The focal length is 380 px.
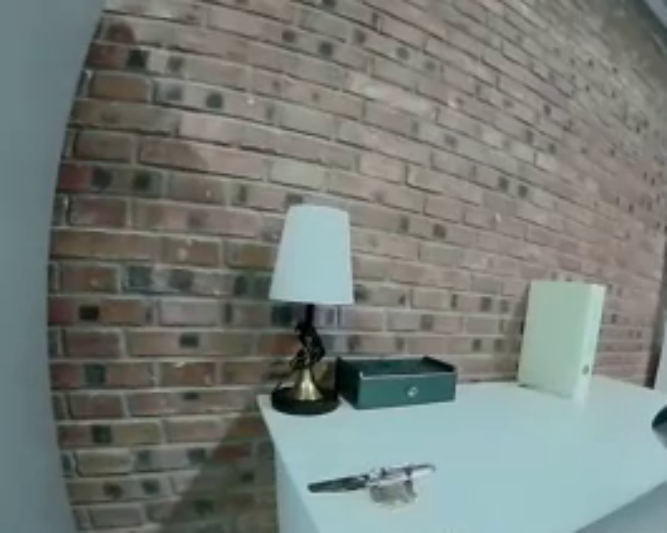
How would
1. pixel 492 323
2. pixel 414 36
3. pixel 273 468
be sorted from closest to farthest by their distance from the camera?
pixel 273 468 < pixel 414 36 < pixel 492 323

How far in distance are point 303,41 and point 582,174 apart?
98.2 centimetres

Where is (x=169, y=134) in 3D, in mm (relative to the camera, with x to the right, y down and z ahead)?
(-320, -257, 765)

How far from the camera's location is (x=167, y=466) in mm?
746

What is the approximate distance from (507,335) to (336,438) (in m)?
0.693

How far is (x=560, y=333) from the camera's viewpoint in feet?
2.971

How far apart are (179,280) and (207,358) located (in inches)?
6.35

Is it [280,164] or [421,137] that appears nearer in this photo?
[280,164]

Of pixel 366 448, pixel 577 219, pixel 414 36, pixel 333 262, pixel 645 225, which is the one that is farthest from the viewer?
pixel 645 225

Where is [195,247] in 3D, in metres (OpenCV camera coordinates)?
(-0.270, -0.041, 0.780)

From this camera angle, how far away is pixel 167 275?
0.762 m

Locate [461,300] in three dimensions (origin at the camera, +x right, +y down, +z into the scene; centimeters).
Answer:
(33.9, 8.5, 98.2)

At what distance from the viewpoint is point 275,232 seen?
830 mm

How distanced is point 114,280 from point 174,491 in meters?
0.444

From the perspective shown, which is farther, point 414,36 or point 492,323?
point 492,323

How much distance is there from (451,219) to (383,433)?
594 millimetres

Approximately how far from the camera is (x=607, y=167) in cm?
121.1

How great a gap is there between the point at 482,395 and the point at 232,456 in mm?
607

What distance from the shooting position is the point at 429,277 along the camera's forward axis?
947 mm

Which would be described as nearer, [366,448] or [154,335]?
[366,448]

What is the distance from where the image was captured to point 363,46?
890 millimetres

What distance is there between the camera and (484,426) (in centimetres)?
64.3

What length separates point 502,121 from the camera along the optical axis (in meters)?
1.025
